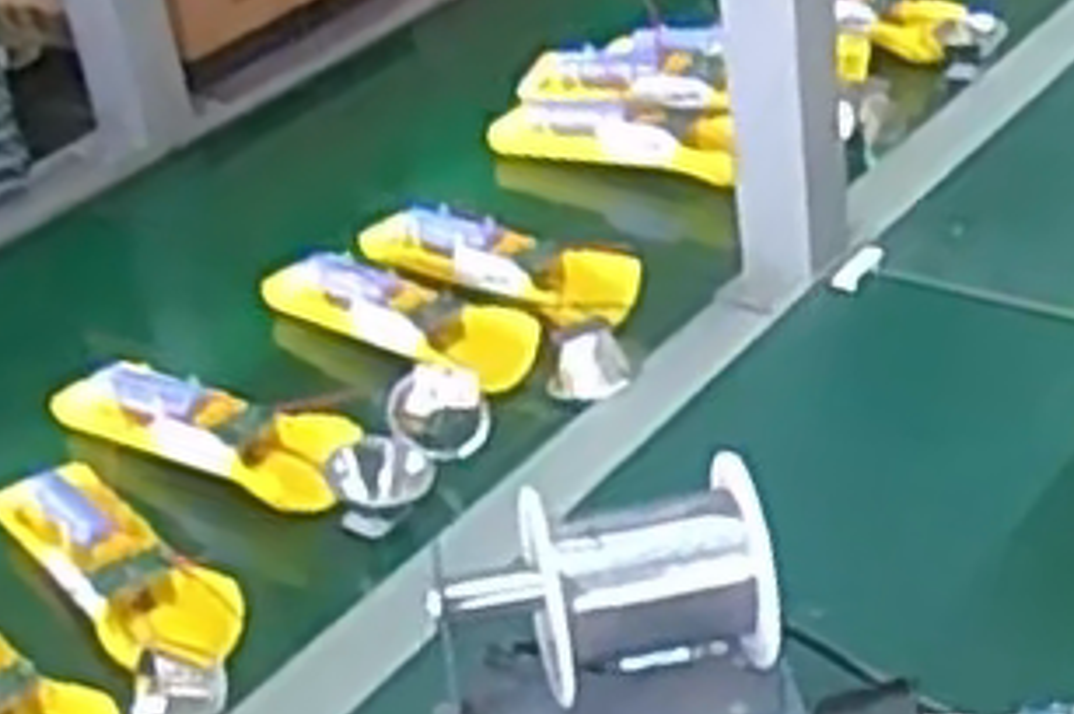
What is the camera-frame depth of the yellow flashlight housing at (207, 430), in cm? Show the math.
Edge pixels: (47, 401), (339, 499)
Physical size parallel to the image plane ≈ 13.5 cm
Size in the image = √((339 − 47)² + (499 − 401)²) = 308 px
Focal length ≈ 2040 px
Distance = focal length × physical size / size in the image = 2040 × 13.5 / 308 = 89.4 cm
